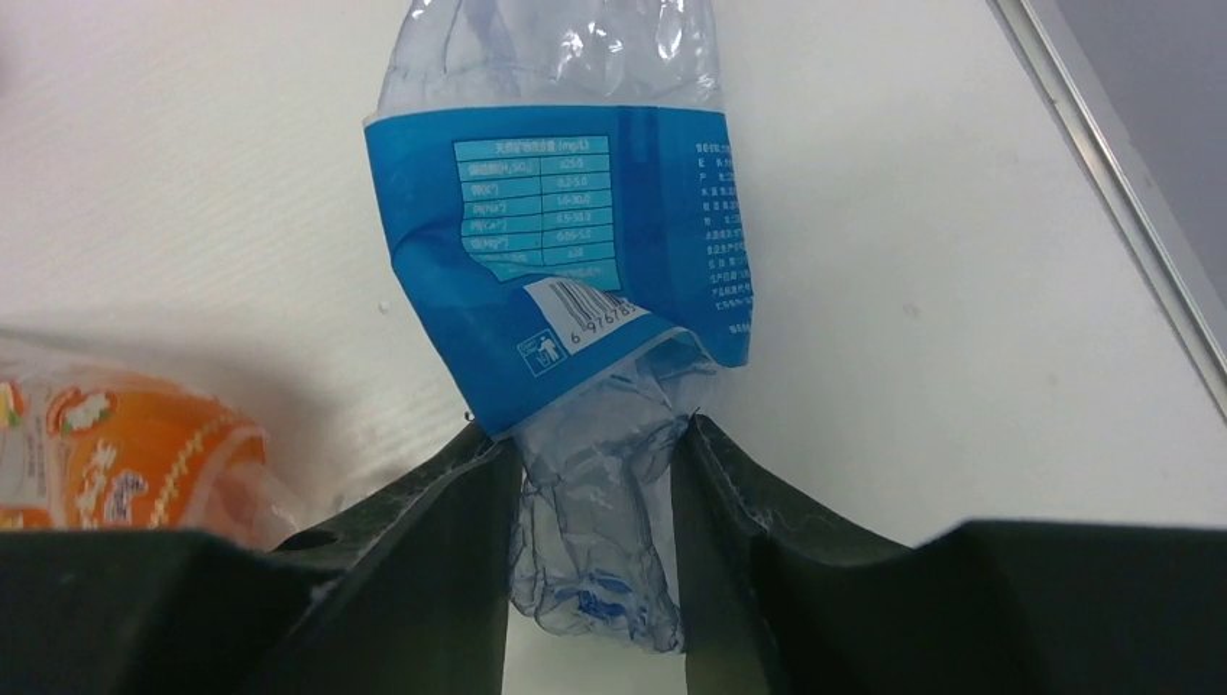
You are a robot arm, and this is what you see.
Q: What's the minimum gripper opening that fits around the blue label at (560, 209)? Report lengths in inches.
A: 2.7
